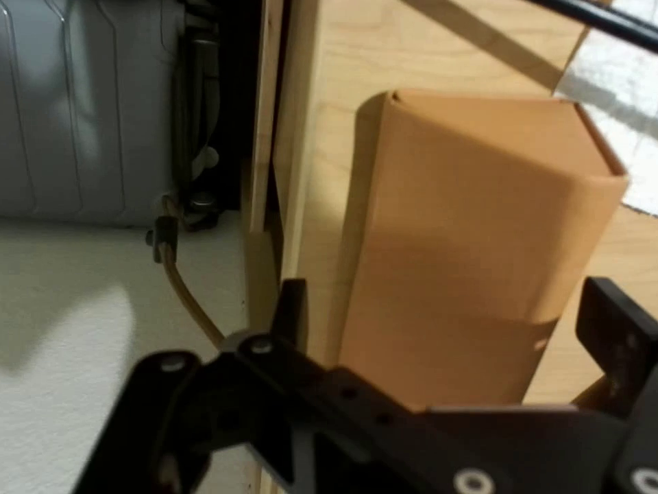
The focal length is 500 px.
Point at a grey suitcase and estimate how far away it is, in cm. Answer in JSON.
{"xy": [48, 110], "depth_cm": 66.3}
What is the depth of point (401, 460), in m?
0.07
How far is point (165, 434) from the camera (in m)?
0.09
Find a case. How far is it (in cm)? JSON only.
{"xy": [469, 213], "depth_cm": 14.7}
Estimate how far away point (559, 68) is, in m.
0.16
